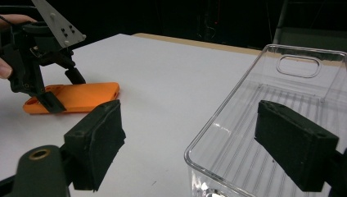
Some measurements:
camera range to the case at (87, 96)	12.0 in
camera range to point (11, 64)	9.3 in
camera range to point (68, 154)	2.5 in
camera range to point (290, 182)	6.8 in
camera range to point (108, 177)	7.8 in
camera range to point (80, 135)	2.4 in
